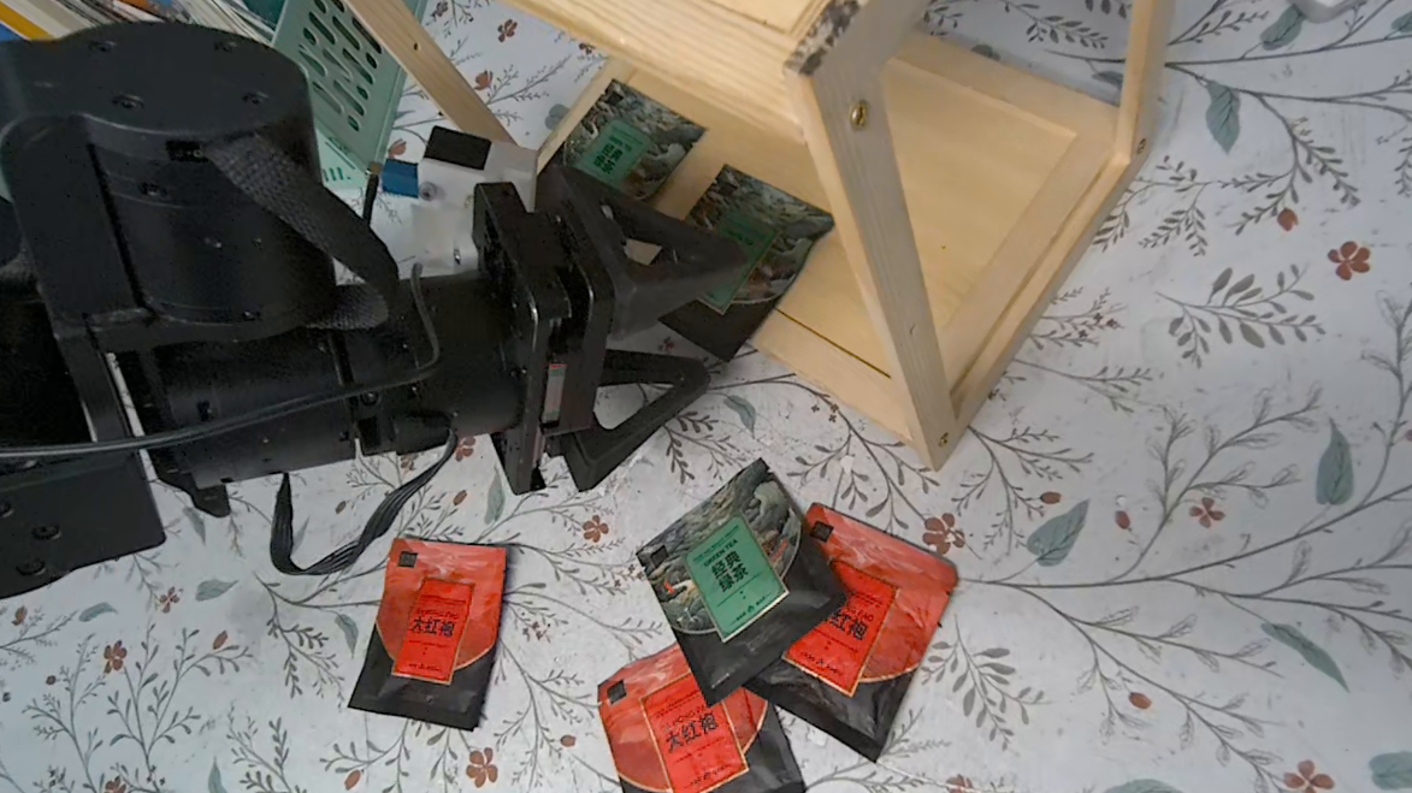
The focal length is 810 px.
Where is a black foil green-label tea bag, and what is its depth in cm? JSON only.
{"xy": [737, 572], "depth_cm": 39.2}
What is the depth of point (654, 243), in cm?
32.9
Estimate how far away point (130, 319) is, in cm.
22.7
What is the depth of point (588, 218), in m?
0.30
